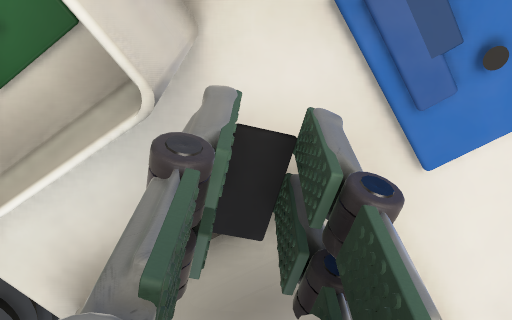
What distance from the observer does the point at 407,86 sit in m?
0.223

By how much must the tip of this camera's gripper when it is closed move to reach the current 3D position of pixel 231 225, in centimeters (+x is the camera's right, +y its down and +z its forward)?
(-1.2, 2.2, 3.0)

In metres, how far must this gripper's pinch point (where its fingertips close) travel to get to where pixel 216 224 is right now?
0.041

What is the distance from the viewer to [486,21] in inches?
8.17

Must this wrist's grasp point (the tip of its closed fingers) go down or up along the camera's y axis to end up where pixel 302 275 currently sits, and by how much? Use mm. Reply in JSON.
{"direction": "down", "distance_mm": 32}

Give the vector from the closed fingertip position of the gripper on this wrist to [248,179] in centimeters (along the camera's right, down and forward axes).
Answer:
(-0.4, 0.1, 1.8)

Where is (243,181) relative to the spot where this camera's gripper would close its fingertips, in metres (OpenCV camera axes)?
(-0.006, 0.001, 0.018)

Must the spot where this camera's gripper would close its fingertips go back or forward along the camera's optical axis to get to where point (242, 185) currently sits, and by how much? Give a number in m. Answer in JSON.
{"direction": "forward", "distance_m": 0.019}

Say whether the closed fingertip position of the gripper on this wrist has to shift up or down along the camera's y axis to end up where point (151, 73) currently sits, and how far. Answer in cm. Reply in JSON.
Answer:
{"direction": "up", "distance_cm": 3.7}

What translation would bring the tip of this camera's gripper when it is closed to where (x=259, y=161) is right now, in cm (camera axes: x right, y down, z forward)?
(0.0, -0.7, 1.3)

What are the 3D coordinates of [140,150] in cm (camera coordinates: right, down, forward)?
(-8.1, -0.7, 26.5)

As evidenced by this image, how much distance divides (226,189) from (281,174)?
2.4 cm

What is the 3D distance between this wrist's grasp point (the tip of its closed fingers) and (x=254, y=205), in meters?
0.027

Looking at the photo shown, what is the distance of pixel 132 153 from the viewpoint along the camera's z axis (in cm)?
26.6

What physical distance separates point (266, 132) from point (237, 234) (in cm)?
5.2

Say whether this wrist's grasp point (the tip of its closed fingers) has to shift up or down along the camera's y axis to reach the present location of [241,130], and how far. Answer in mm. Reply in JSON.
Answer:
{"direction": "up", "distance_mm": 18}

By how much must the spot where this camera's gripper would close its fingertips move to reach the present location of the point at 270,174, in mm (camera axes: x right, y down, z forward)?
(5, -1, 16)

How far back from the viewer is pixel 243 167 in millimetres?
151

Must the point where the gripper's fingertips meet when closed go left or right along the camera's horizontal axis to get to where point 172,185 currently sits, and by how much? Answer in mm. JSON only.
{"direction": "left", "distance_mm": 19}

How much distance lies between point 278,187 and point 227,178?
0.021 m
